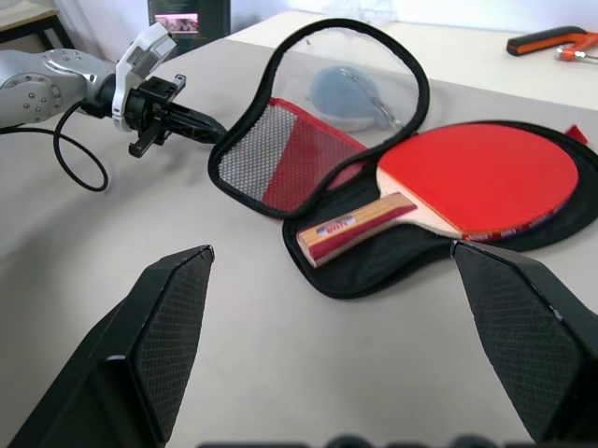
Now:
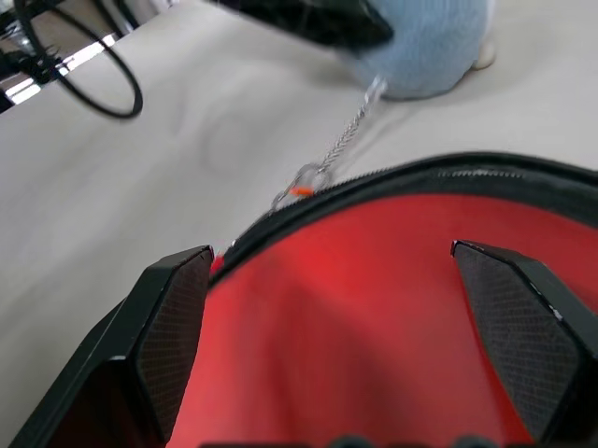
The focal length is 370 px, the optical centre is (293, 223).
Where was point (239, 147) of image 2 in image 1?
[156, 176]
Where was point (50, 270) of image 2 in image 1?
[43, 230]
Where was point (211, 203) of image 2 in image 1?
[138, 201]
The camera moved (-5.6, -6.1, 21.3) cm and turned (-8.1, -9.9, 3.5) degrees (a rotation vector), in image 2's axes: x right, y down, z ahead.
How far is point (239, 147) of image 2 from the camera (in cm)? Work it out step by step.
In image 1: (156, 176)
Lens distortion: small
Corrected for the turn = (156, 176) rotated by (8.1, 9.9, -3.5) degrees = (218, 132)
Disparity in x = 218 - 239 = -21 px
Pixels from centre = 218 - 293 = -75 px
Depth = (focal length * move right - pixels from centre * move ahead) / disparity = (370 * (-5.6) - (-75) * 21.3) / (-21) = (-2072 - (-1597.5)) / (-21) = -474.5 / (-21) = 22.6 cm
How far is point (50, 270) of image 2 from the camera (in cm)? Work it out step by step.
In image 1: (43, 230)
Lens distortion: small
Corrected for the turn = (43, 230) rotated by (8.1, 9.9, -3.5) degrees = (126, 191)
Disparity in y = 191 - 270 = -79 px
Pixels from centre = 191 - 223 = -32 px
Depth = (focal length * move down - pixels from centre * move ahead) / disparity = (370 * (-6.1) - (-32) * 21.3) / (-79) = (-2257 - (-681.6)) / (-79) = -1575.4 / (-79) = 19.9 cm
